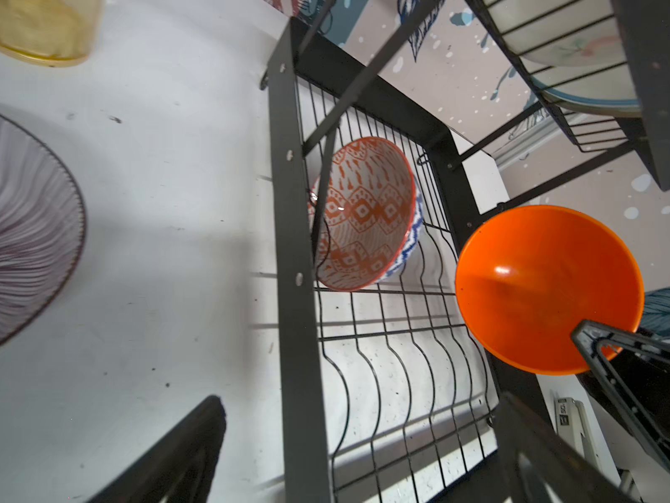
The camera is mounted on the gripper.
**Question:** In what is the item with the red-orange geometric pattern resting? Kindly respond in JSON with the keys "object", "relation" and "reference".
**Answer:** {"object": "patterned bowl", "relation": "in", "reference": "dark metal dish rack"}

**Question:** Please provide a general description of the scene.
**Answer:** A dark metal dish rack stands on a white surface, holding a patterned bowl on its lower level and crockery on its upper level. A plain, glossy orange bowl is at the right, while a round item with fine dark lines and a yellowish glass container are partly visible at the left. Two dark gripper fingers appear at the bottom of the image.

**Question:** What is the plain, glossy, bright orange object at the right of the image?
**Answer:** A bowl

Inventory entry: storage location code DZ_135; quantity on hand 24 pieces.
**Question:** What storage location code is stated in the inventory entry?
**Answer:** The stated storage location code is DZ_135.

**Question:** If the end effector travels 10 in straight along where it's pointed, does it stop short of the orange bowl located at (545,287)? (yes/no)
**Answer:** no

